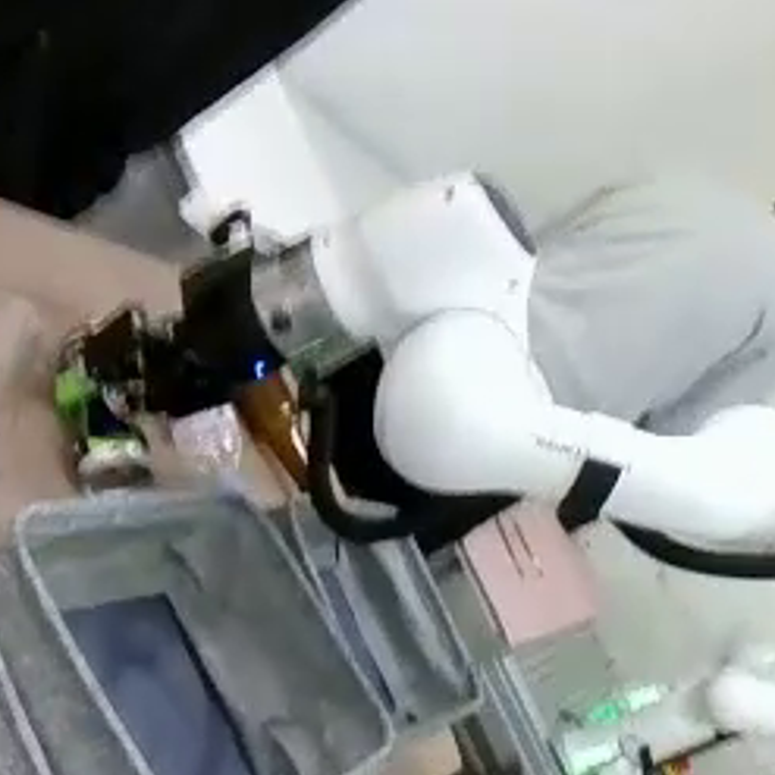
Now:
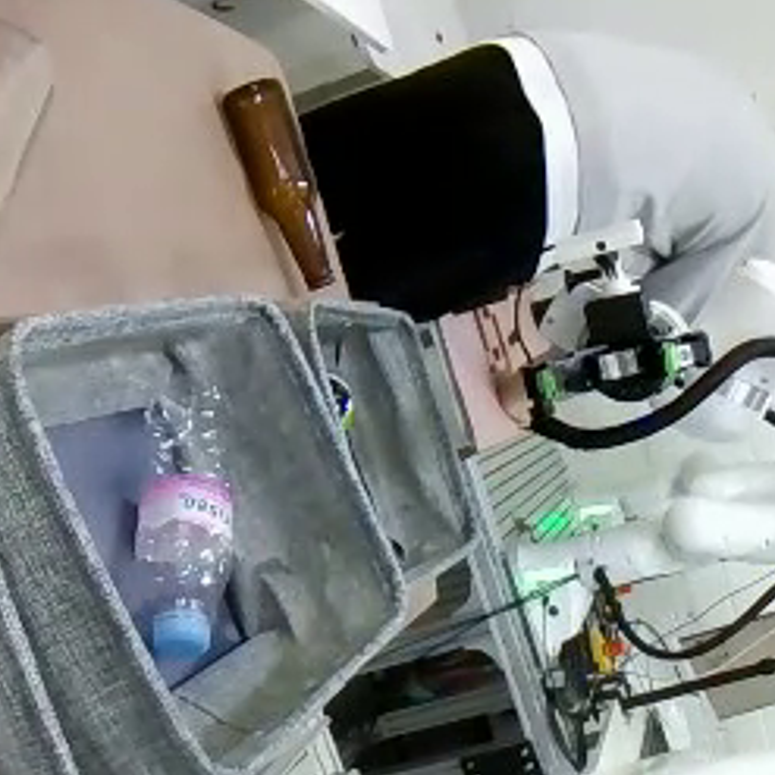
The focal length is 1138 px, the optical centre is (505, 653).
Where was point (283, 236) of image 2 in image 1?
[280, 461]
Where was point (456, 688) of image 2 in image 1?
out of view
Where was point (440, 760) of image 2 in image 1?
out of view
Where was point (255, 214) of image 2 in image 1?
[252, 444]
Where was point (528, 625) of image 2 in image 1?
out of view
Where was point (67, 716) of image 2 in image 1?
out of view
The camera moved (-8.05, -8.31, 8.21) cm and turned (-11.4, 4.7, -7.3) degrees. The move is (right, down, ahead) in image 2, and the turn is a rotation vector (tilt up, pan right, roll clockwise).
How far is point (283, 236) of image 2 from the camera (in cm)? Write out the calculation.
In image 1: (280, 461)
Lens distortion: too large to triangulate
Depth ~ 94.4 cm
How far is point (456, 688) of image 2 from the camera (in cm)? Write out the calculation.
In image 1: out of view, so can't triangulate
Depth ~ 231.8 cm
